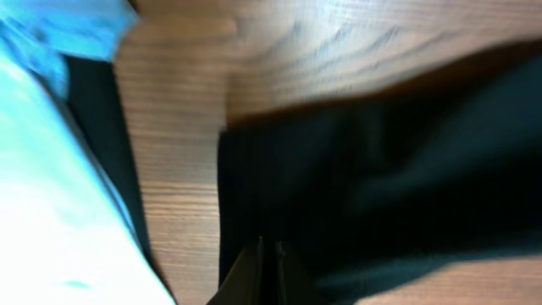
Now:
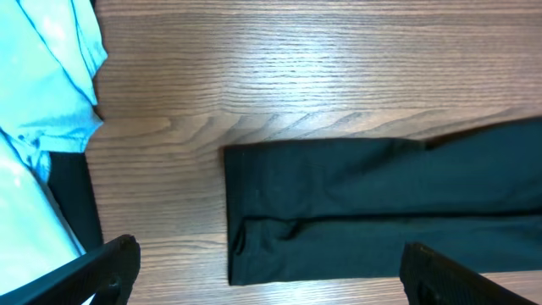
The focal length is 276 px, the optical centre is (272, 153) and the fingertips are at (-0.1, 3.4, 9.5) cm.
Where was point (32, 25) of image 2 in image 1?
out of view
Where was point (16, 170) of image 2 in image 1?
[18, 77]
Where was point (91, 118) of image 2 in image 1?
[122, 6]
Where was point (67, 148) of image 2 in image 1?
[86, 50]
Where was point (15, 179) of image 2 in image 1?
[19, 90]
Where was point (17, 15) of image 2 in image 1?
out of view
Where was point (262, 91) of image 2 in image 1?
out of view
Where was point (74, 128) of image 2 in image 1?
[98, 21]
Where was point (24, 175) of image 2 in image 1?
[30, 86]
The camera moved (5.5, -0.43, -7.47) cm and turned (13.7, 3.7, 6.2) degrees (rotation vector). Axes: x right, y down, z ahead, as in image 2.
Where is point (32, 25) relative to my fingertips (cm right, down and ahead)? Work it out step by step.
Match in image 1: out of view, so can't triangulate
Depth ≈ 20.6 cm
Right of the camera ≈ -18.1 cm
Down from the camera ≈ -9.6 cm
From the fingertips = (right, down, depth) − fingertips = (-18.1, -9.6, 20.6) − (-0.1, 3.4, 9.5) = (-18.0, -13.0, 11.1) cm
Between the fingers? no
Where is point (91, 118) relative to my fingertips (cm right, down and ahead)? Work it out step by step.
Match in image 1: (122, 6)
Lens distortion: small
Without the rotation = (122, 6) rotated by (-13.7, -3.7, -6.2) degrees = (101, 95)
Disparity in y = 95 − 118 = -23 px
Pixels from centre = 95 − 153 = -58 px
Depth = (focal length × move down − pixels from centre × move ahead) / disparity = (276 × (-0.43) − (-58) × (-7.47)) / (-23) = (-118.68 − 433.26) / (-23) = -551.94 / (-23) = 24.0 cm
Right of the camera ≈ -15.9 cm
Down from the camera ≈ -3.1 cm
From the fingertips = (right, down, depth) − fingertips = (-15.9, -3.1, 24.0) − (-0.1, 3.4, 9.5) = (-15.8, -6.5, 14.5) cm
Between the fingers? no
